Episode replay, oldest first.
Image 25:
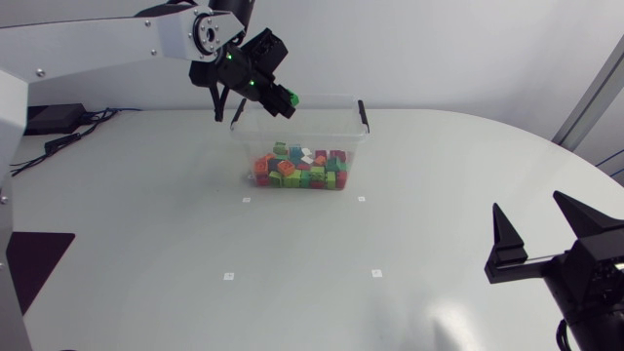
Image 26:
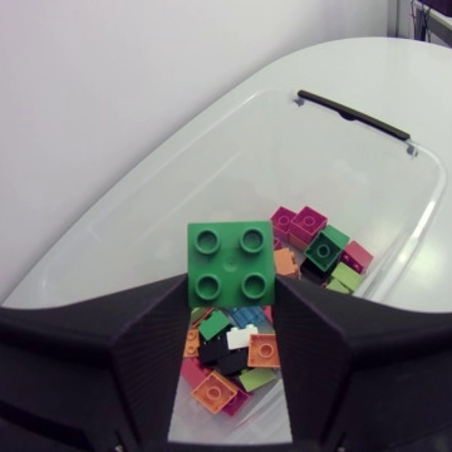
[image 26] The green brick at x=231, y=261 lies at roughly one hundred millimetres from the camera.
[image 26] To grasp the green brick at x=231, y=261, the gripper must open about thirty-one millimetres.
